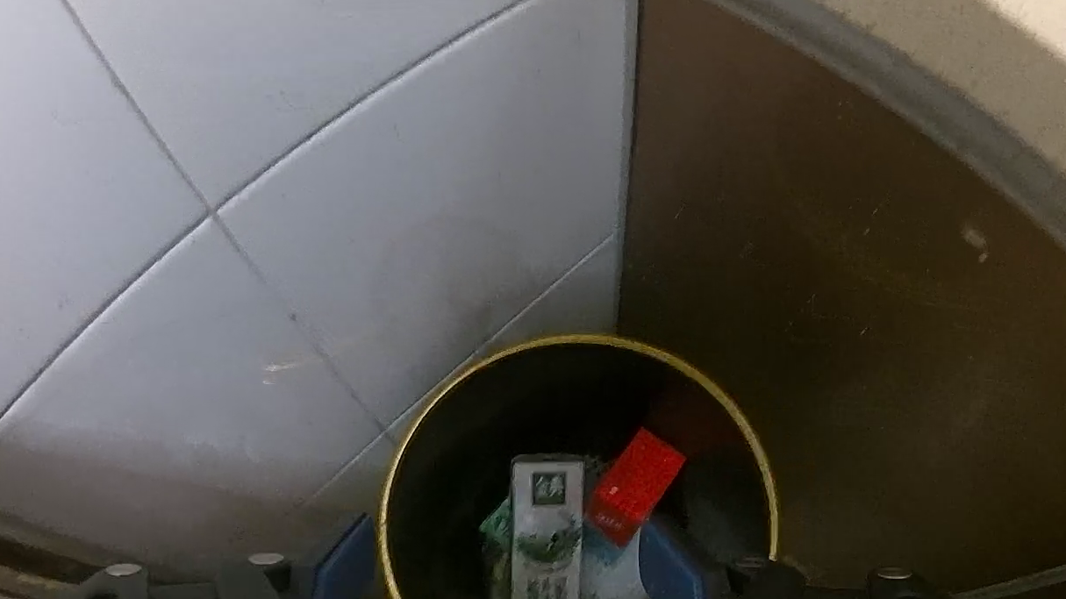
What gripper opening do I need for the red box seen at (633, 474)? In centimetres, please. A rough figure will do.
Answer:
4
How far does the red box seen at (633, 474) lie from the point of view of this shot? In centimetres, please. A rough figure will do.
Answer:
45
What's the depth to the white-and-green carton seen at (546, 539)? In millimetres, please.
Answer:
476
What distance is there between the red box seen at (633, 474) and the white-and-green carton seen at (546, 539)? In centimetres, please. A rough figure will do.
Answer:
8
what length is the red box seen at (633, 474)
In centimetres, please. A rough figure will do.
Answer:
8
